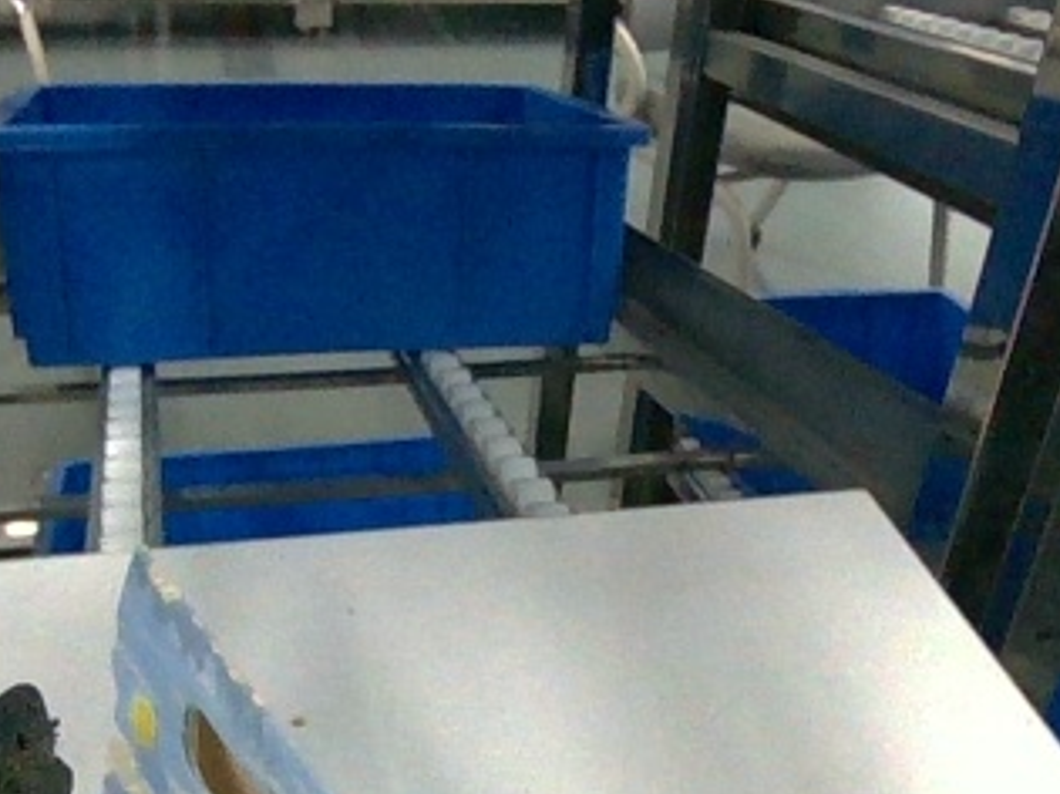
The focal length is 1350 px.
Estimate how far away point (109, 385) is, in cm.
92.8
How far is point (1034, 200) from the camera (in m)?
0.62
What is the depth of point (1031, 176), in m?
0.63
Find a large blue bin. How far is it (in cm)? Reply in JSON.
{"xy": [186, 220], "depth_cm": 93.5}
